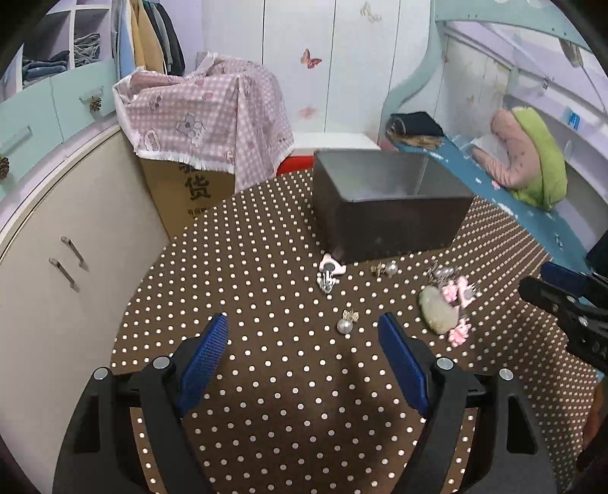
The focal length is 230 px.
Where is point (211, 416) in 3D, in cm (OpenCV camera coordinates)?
(-6.1, 10.5, 11.8)

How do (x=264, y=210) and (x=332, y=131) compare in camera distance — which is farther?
(x=332, y=131)

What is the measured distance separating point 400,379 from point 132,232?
35.84 inches

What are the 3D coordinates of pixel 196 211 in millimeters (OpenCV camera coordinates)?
(-448, -182, 887)

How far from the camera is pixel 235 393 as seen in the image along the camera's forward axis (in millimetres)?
131

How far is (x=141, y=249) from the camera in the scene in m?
0.745

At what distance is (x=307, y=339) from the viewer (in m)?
0.161

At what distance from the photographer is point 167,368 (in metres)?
0.064

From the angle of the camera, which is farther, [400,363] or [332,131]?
[332,131]

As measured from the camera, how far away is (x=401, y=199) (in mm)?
166

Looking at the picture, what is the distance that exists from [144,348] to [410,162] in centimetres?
32.9

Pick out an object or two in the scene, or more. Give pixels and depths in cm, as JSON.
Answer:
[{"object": "brown dotted tablecloth", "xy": [288, 399], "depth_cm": 13.1}, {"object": "pearl earring", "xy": [346, 323], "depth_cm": 16.1}, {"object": "dark open box", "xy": [387, 213], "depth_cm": 17.3}, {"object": "pale stone", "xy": [437, 310], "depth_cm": 16.5}, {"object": "white-pink clip", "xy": [329, 274], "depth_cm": 19.4}]

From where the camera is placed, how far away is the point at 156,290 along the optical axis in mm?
183

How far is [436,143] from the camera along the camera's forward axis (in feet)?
3.963

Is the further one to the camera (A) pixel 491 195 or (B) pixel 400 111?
(B) pixel 400 111

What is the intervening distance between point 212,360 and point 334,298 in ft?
0.378

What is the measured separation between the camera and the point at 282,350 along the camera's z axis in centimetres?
15.5

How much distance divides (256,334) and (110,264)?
0.698 m
